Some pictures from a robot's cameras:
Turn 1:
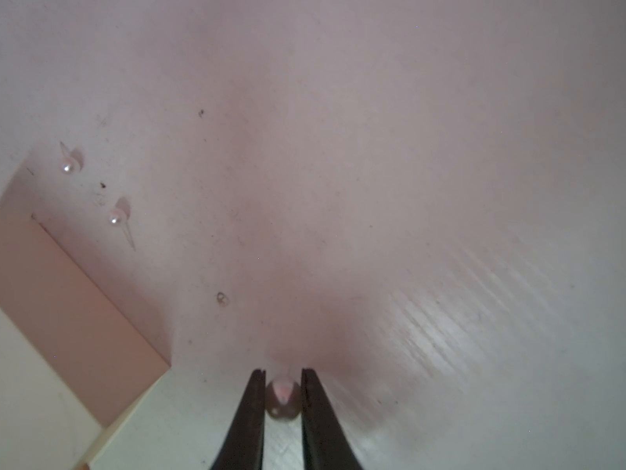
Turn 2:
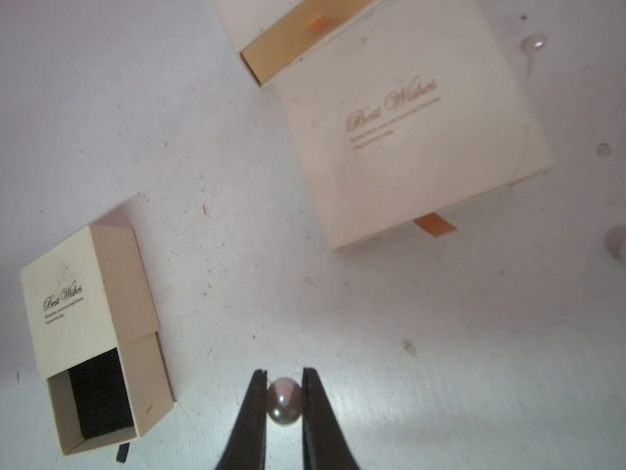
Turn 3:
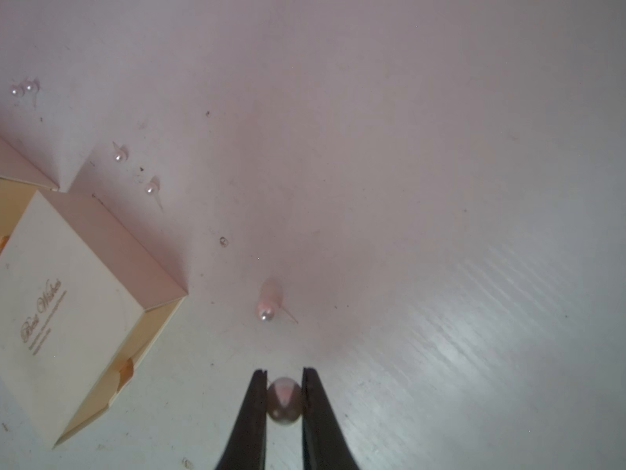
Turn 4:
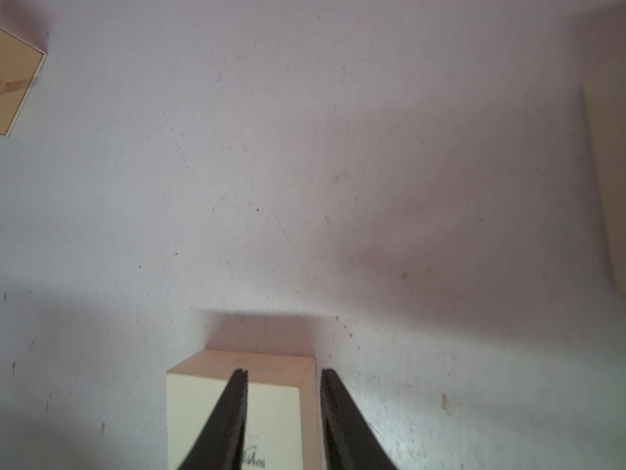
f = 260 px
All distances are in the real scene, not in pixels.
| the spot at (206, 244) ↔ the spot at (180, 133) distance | 8.2 cm. |
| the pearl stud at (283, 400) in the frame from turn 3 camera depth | 9.4 cm. |
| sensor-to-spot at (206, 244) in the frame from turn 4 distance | 17.7 cm. |
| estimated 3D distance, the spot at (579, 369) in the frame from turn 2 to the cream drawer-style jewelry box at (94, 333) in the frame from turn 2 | 26.7 cm. |
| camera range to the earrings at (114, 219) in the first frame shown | 10.5 cm. |
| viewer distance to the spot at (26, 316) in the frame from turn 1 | 7.9 cm. |
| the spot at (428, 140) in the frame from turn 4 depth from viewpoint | 15.3 cm. |
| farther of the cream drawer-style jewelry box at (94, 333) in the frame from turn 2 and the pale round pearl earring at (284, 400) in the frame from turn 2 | The cream drawer-style jewelry box. |
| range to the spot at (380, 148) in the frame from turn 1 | 10.3 cm. |
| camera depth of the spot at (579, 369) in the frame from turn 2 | 13.9 cm. |
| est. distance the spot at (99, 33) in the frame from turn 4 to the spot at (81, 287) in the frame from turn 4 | 20.9 cm. |
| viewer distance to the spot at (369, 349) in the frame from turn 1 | 10.5 cm. |
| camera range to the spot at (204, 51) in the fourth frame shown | 18.7 cm. |
